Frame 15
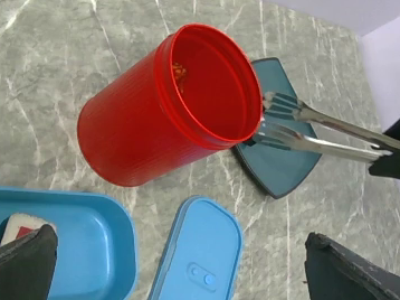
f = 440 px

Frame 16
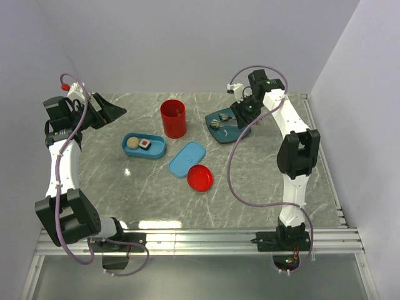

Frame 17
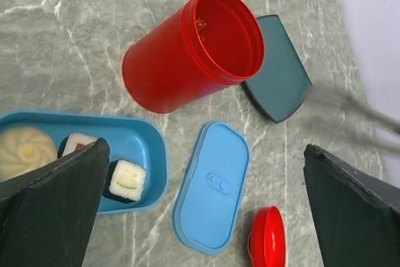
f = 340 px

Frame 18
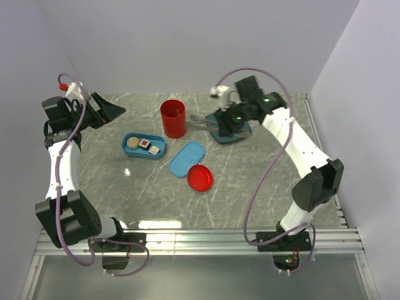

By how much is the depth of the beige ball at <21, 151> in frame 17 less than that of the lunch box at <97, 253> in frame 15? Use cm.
10.6 centimetres.
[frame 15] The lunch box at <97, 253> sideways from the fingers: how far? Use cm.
9.0 centimetres left.
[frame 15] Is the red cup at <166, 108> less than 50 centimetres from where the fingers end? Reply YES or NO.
YES.
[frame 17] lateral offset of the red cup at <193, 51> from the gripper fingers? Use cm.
2.1 centimetres left.
